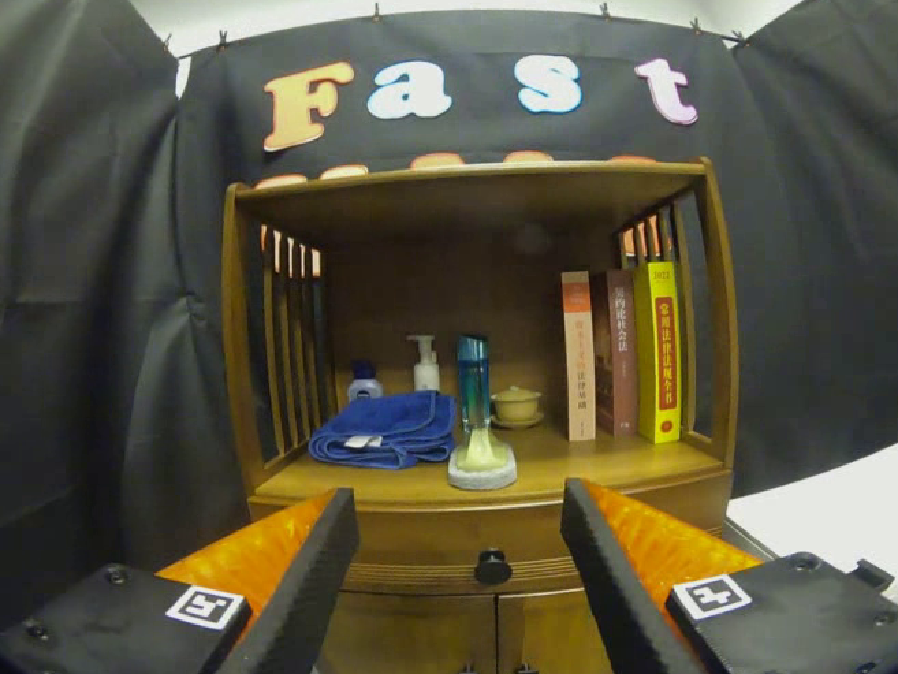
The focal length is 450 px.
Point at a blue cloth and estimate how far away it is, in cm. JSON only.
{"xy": [410, 419], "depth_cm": 66.6}
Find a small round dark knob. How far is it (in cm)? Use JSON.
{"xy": [495, 569], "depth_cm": 42.6}
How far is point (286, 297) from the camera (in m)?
0.692
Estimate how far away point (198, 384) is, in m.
1.225
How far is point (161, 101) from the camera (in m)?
1.241
